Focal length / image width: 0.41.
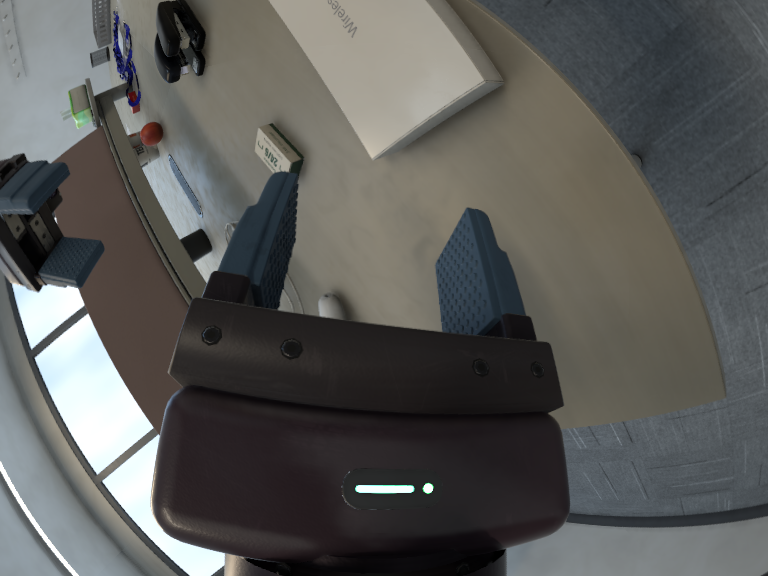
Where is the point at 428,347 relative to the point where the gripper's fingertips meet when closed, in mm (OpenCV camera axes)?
(14, 41, -59)

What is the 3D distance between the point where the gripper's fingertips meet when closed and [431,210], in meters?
0.101

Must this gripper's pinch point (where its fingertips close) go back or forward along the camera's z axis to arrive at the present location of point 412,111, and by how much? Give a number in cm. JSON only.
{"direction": "forward", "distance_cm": 2.3}

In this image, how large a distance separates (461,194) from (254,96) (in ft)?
0.833

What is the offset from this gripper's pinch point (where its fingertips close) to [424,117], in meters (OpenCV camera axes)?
(0.025, -0.064, 0.021)

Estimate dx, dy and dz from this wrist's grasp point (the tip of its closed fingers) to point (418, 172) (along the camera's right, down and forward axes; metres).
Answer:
(0.028, -0.053, 0.078)

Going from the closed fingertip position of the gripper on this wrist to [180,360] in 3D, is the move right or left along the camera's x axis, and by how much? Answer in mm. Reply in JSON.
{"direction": "left", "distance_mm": 38}

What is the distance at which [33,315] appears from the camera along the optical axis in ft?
5.016

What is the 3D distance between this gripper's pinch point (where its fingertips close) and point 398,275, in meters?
0.156

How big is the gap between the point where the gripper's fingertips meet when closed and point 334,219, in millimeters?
183

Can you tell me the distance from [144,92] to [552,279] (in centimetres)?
99.6

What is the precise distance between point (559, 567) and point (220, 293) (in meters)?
2.552

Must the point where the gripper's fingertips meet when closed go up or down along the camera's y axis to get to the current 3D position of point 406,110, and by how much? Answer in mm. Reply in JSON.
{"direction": "up", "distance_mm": 71}

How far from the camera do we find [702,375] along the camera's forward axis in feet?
0.404

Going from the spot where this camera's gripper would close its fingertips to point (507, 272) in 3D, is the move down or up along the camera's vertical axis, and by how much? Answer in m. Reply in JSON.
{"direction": "down", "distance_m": 0.022}

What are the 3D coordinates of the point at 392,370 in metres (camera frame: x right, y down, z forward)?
(0.002, 0.017, 0.064)

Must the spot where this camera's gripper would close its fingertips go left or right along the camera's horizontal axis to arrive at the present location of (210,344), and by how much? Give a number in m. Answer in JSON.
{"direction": "left", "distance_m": 0.032}

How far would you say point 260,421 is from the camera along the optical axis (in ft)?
0.168

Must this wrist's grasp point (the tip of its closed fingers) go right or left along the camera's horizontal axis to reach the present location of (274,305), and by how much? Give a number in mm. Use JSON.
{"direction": "left", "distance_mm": 35}

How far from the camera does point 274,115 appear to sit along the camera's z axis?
10.67 inches
